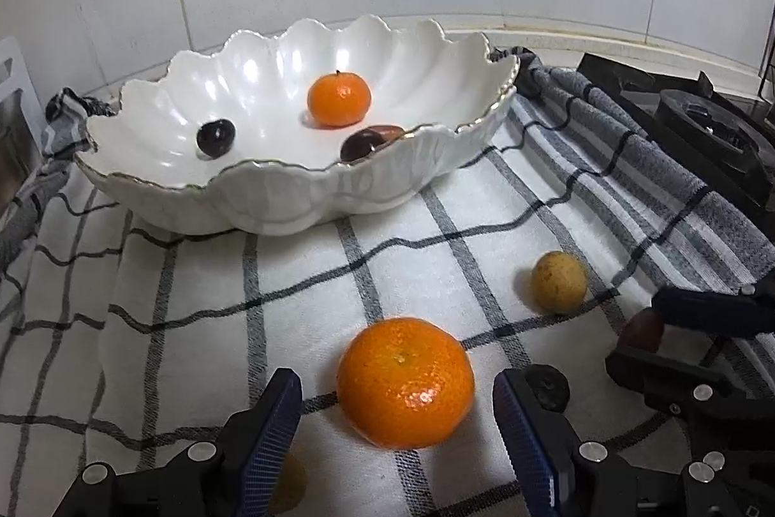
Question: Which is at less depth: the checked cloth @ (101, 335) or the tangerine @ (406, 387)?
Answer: tangerine

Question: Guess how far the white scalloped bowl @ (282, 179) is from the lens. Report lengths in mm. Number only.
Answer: 130

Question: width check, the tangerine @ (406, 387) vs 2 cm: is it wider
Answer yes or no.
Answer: Yes

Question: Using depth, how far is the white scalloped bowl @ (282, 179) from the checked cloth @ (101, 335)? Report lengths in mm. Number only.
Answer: 128

